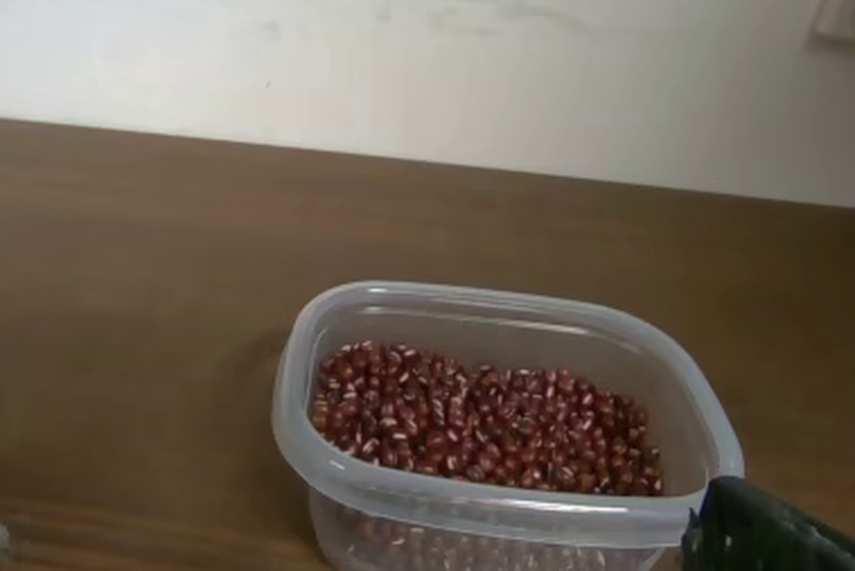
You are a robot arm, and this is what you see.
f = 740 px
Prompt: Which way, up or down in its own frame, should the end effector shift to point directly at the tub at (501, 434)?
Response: Down.

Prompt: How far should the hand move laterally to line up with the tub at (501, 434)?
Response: 2.3 inches to the right.

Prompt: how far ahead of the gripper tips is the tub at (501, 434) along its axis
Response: 5.9 inches.

